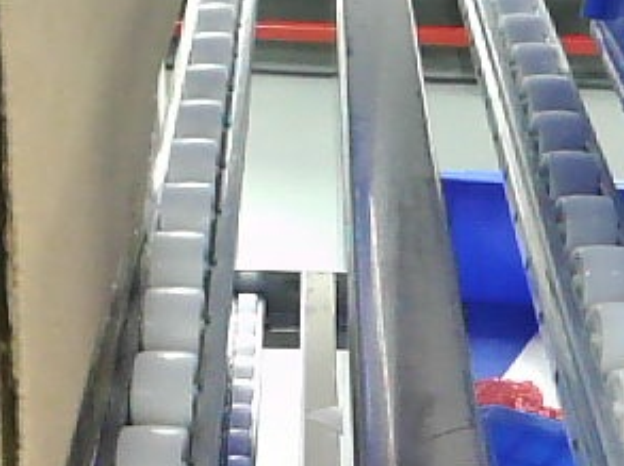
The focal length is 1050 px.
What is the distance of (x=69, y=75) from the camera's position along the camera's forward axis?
0.682 ft

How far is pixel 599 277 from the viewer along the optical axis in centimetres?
43.0

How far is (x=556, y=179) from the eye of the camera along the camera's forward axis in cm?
48.5

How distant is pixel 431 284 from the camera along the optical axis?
0.377m

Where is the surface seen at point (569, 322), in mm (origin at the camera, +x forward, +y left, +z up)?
(426, -103, -36)

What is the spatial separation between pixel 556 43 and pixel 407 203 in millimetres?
203

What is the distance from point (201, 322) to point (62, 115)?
216mm

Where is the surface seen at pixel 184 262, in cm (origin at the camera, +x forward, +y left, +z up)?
(43.1, 5.2, -1.2)

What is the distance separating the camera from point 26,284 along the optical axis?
0.164 metres

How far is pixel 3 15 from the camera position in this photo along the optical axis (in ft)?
0.485

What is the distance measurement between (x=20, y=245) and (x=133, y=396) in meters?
0.220

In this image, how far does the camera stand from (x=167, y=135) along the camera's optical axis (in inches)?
19.71

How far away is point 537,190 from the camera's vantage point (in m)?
0.488

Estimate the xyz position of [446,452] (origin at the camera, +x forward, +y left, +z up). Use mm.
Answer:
(312, -40, -65)

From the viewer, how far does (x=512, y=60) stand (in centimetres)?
57.4

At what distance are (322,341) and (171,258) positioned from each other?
67.7cm

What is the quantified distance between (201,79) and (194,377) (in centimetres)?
20.9
